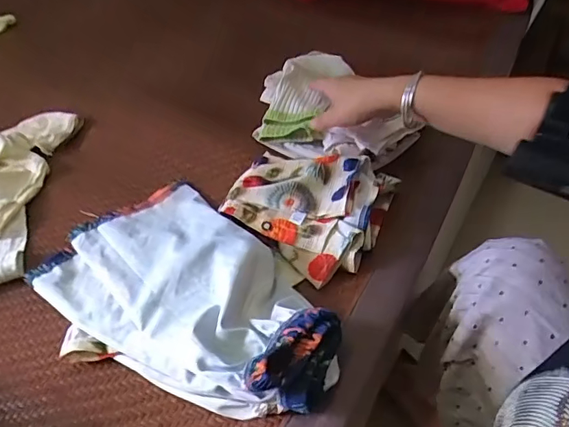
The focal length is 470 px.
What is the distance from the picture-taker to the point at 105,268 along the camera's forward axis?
0.534 metres

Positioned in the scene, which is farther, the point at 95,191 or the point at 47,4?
the point at 47,4

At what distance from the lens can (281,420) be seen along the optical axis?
0.405m

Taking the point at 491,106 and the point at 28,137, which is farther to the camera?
the point at 28,137

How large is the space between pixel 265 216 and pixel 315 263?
9.0cm

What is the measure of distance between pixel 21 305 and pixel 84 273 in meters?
0.075

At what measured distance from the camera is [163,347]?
1.403ft

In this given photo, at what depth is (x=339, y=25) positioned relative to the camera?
2.984ft

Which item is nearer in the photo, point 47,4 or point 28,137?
point 28,137

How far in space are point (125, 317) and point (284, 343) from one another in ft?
0.609

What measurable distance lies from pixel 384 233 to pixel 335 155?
0.122 m

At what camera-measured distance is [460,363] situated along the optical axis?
0.465 metres

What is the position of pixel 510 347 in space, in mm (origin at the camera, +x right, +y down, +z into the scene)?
(212, 126, 433)

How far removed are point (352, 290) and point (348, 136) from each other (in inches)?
8.51

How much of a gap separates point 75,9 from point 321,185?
81.8 centimetres

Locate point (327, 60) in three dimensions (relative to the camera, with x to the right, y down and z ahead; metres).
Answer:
(0.068, -0.238, 0.732)

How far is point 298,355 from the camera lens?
38.7 centimetres

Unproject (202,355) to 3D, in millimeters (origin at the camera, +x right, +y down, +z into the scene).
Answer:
(-67, 116, 389)

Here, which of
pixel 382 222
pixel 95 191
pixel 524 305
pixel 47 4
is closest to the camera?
pixel 524 305

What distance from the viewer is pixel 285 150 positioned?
0.669 metres

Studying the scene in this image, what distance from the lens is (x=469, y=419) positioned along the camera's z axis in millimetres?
481

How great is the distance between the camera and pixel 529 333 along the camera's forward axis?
1.393ft

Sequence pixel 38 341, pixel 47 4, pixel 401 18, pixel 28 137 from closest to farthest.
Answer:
pixel 38 341 < pixel 28 137 < pixel 401 18 < pixel 47 4
